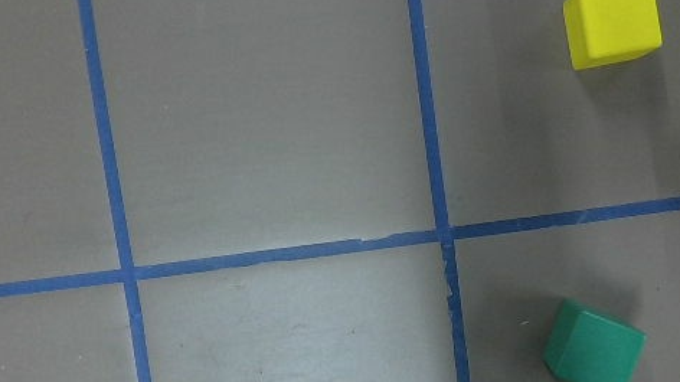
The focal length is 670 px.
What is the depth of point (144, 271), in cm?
50.3
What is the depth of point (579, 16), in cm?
45.1
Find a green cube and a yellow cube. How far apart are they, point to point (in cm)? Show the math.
Green cube: pixel (592, 351), depth ≈ 45.5 cm
Yellow cube: pixel (611, 13), depth ≈ 44.3 cm
Difference in the image plane ≈ 22.6 cm
Depth difference = 45.5 - 44.3 = 1.2 cm
Straight-line distance = sqrt(difference in the image plane^2 + depth difference^2) = sqrt(22.6^2 + 1.2^2) = 22.6 cm
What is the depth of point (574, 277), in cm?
50.3
